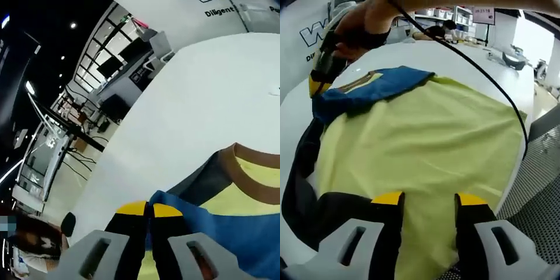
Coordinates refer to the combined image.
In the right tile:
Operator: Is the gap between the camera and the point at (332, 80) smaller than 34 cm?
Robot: Yes
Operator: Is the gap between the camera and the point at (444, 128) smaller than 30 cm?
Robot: Yes
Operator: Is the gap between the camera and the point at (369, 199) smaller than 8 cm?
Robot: No
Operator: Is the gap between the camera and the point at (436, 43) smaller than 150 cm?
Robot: Yes
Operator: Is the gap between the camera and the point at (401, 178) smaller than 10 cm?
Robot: No
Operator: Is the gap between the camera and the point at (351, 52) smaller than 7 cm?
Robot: No
